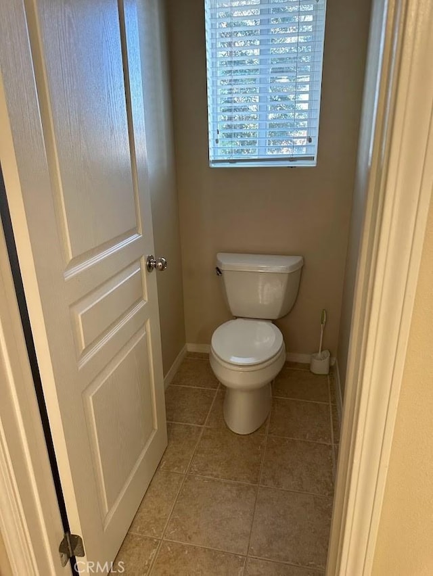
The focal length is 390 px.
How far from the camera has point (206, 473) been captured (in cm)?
172

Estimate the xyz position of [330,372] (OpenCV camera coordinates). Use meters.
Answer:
(0.72, 0.54, 2.46)

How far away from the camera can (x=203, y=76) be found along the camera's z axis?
2143 millimetres

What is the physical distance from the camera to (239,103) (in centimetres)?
216

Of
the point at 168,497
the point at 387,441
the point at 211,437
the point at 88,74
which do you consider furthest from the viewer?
the point at 211,437

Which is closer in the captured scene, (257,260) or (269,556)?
(269,556)

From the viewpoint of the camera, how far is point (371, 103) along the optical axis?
1.65 m

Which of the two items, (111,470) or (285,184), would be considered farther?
(285,184)

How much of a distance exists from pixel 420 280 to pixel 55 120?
33.7 inches

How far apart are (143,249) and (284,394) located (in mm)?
1292

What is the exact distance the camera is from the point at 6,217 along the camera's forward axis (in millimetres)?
910

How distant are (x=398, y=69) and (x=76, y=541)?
1.35 m

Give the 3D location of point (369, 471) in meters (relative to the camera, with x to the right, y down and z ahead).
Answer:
(0.28, 0.34, 0.71)

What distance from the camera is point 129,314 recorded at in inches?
54.3

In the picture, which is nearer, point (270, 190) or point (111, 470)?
point (111, 470)

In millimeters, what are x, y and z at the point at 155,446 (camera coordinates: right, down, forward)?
(-264, 693, 1703)

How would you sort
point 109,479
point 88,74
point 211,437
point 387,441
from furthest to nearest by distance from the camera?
point 211,437, point 109,479, point 88,74, point 387,441

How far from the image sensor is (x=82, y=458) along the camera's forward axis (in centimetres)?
110

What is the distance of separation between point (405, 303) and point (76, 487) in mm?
980

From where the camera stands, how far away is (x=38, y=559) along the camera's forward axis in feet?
3.35

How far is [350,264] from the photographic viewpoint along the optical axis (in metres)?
2.10

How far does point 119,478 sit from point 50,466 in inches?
14.6

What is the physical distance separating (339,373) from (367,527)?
1551mm
